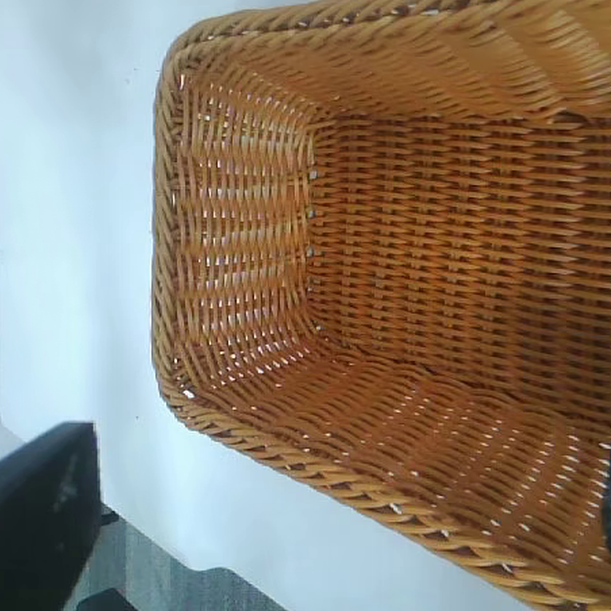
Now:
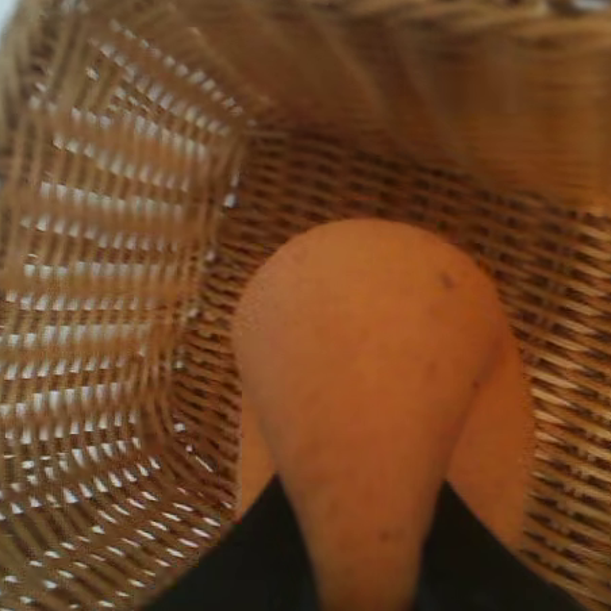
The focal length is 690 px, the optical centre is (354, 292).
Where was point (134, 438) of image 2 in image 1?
[292, 338]
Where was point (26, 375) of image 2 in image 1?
[220, 304]
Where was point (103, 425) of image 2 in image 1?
[271, 331]
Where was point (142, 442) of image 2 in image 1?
[297, 339]
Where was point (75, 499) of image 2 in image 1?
[262, 371]
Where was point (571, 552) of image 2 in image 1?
[545, 335]
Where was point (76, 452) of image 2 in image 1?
[259, 348]
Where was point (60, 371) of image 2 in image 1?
[238, 300]
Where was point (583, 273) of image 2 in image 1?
[518, 159]
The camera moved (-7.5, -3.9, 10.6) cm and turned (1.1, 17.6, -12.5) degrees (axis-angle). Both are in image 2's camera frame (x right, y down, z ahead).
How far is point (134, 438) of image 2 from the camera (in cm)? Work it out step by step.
Match in image 1: (292, 338)
Lens distortion: small
Corrected for the turn = (292, 338) rotated by (-1.1, -17.6, 12.5) degrees = (55, 315)
Shift in y = 315 - 438 = -123 px
Pixels from centre = 315 - 292 = 23 px
Depth = (focal length × move down - pixels from centre × move ahead) / shift = (690 × (-3.9) - 23 × 10.6) / (-123) = (-2691 - 243.8) / (-123) = -2934.8 / (-123) = 23.9 cm
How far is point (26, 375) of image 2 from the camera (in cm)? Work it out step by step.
Match in image 1: (220, 304)
Lens distortion: small
Corrected for the turn = (220, 304) rotated by (-1.1, -17.6, 12.5) degrees = (-21, 262)
Shift in y = 262 - 375 = -113 px
Pixels from centre = 262 - 292 = -30 px
Depth = (focal length × move down - pixels from centre × move ahead) / shift = (690 × (-3.9) - (-30) × 10.6) / (-113) = (-2691 - (-318)) / (-113) = -2373 / (-113) = 21.0 cm
